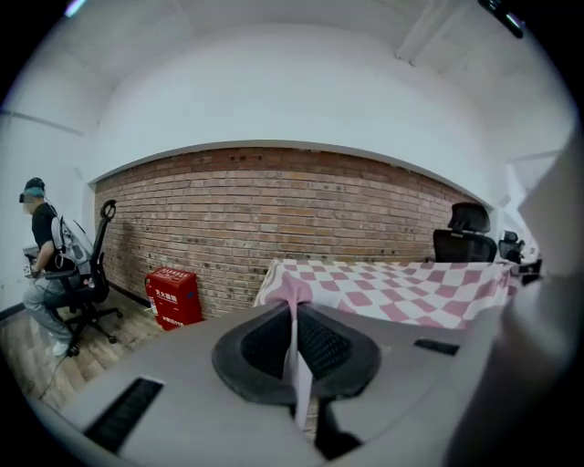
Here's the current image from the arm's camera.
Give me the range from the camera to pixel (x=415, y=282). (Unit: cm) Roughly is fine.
Roughly 47cm
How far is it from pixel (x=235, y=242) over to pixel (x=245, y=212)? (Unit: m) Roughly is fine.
Roughly 0.22m
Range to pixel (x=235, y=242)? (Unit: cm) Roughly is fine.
Roughly 91cm
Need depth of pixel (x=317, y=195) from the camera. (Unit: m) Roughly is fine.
Roughly 0.88m
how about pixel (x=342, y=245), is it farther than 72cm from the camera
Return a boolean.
True
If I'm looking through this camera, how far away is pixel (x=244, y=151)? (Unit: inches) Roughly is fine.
Roughly 33in
